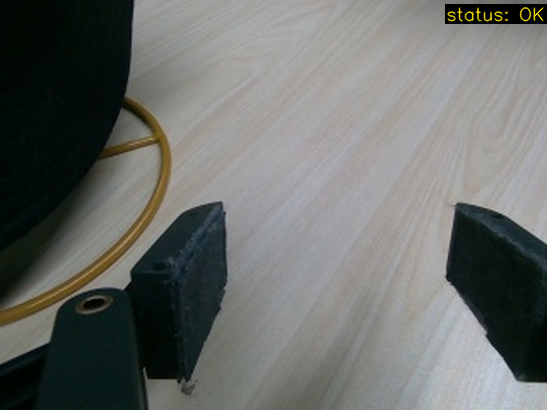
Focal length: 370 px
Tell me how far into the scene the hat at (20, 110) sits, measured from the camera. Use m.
~0.132 m
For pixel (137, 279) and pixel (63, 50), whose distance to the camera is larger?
pixel (63, 50)
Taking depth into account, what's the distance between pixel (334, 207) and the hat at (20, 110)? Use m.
~0.133 m
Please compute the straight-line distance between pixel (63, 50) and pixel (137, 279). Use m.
~0.115 m
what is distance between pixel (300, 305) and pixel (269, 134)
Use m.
~0.107 m
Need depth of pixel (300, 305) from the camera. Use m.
~0.158 m
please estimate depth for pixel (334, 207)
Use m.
~0.188 m
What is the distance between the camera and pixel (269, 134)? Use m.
~0.222 m
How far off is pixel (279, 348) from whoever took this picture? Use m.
~0.148 m
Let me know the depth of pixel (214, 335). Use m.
~0.152 m
